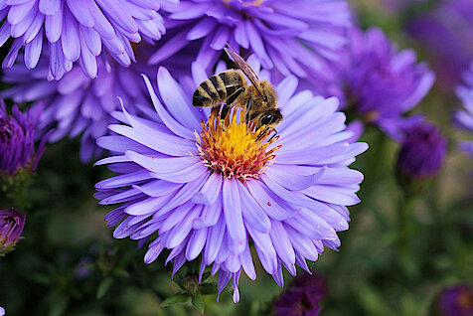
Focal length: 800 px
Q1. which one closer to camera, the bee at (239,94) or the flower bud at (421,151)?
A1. The bee

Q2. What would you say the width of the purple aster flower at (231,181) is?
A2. Around 3.7 centimeters

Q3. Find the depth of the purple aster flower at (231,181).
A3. Around 11.9 centimeters

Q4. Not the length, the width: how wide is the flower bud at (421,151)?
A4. Around 0.8 centimeters

